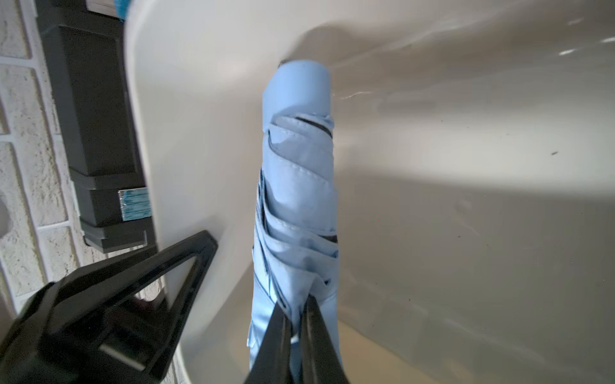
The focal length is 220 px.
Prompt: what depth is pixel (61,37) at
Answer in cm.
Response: 24.9 centimeters

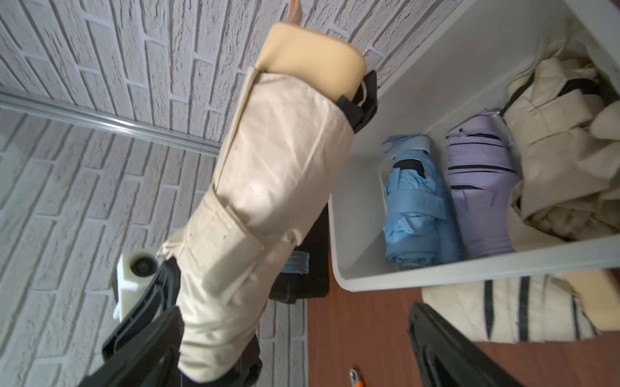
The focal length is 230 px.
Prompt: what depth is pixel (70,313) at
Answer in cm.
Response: 49.2 centimeters

